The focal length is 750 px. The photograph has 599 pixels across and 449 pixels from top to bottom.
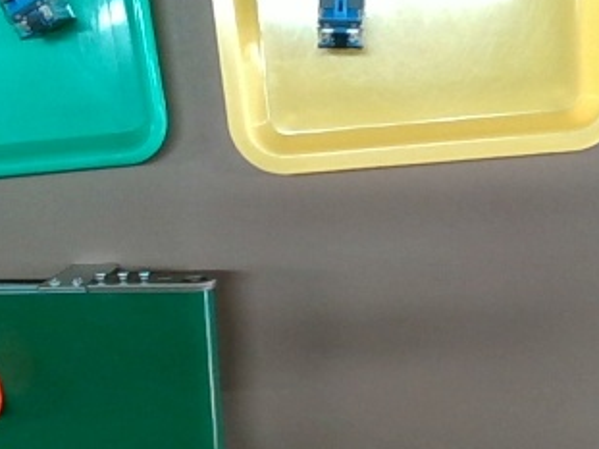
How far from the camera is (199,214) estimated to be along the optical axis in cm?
54.6

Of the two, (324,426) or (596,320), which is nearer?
(596,320)

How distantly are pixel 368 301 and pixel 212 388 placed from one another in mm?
128

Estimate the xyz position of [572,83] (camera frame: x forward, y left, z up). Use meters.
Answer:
(0.499, -0.186, 0.096)

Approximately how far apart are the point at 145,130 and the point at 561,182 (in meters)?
0.291

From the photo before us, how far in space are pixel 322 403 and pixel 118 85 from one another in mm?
274

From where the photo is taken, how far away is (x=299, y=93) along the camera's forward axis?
0.522 m

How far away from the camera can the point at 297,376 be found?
1.840ft

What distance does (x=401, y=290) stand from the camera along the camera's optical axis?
53.9 centimetres

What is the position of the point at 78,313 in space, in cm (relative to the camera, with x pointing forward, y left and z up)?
(49.9, 14.4, -5.9)

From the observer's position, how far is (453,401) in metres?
0.551

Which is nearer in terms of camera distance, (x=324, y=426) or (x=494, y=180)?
(x=494, y=180)

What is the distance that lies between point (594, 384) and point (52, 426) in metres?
0.390

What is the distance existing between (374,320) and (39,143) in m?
0.270

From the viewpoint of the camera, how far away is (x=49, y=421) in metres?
0.516

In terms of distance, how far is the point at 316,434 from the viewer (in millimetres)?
568

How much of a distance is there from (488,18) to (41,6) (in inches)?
11.43

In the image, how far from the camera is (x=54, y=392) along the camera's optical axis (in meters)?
0.511

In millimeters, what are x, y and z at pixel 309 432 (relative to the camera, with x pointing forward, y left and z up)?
(569, -8, -161)

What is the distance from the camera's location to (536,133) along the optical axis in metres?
0.489

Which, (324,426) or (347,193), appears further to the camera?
(324,426)
